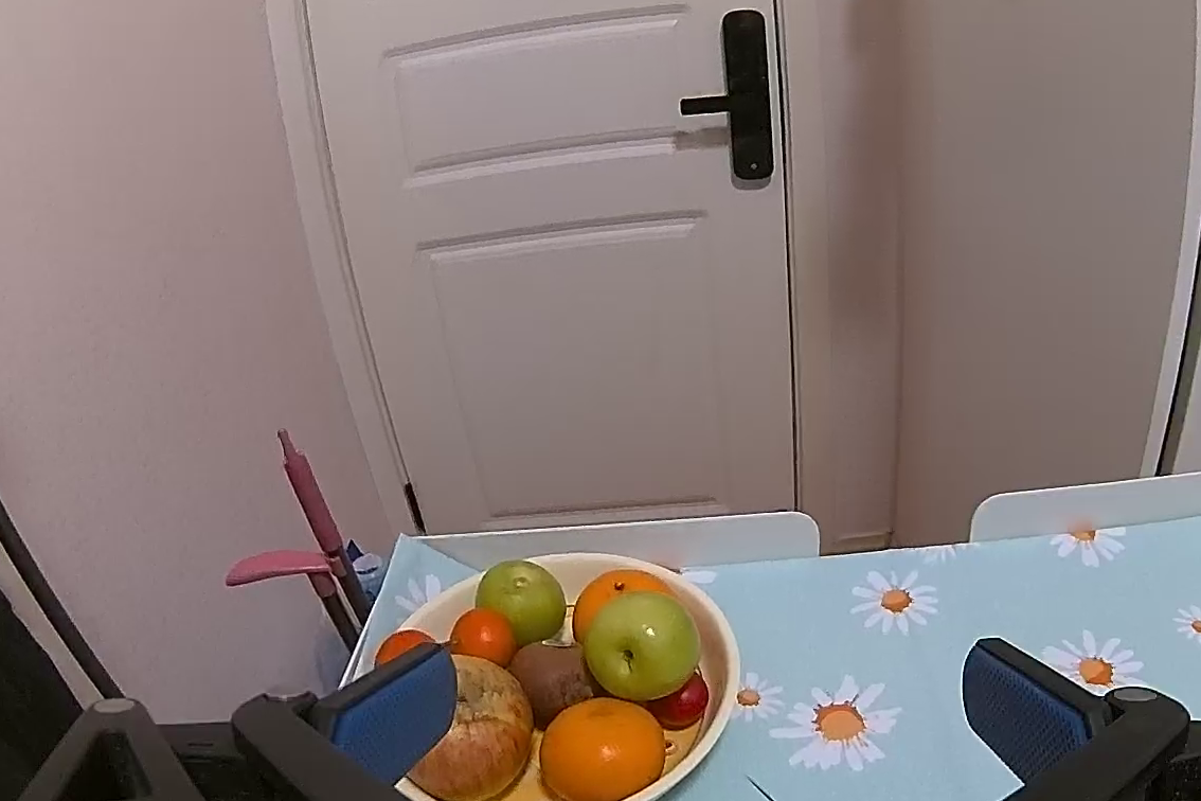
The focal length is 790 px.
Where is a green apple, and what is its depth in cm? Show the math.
Position in the image: (640, 645)
Opposite edges: (587, 664), (694, 628)
Size in pixels = √((694 - 587)² + (664 - 628)²) = 113 px
Real size ≈ 5.4 cm
Depth = focal length × real size / size in pixels = 790 × 5.4 / 113 = 37.8 cm
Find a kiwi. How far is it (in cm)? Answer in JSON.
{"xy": [551, 674], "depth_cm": 37.6}
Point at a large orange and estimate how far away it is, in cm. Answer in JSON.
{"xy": [604, 751], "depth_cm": 33.7}
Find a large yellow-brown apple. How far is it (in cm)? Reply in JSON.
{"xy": [481, 755], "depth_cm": 32.9}
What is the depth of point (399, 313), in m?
1.324
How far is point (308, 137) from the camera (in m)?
1.133
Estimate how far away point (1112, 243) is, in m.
0.587
